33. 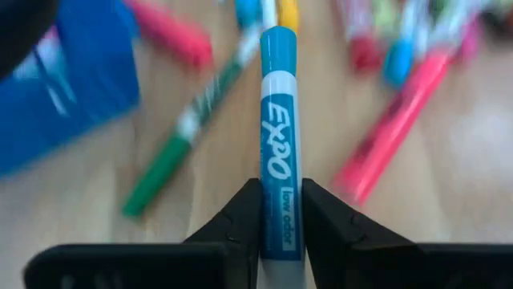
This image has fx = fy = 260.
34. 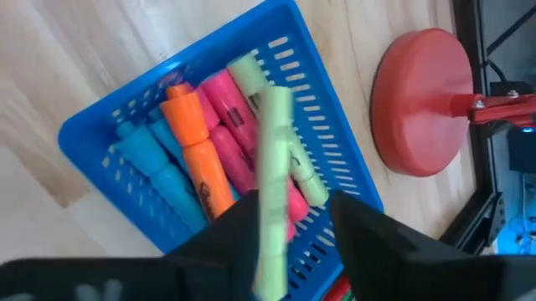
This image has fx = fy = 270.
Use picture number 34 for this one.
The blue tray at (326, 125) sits 6.8 centimetres from the gripper's fingertips.
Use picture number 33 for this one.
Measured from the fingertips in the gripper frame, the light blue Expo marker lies 0.2 centimetres left, 2.3 centimetres up and 0.4 centimetres back.
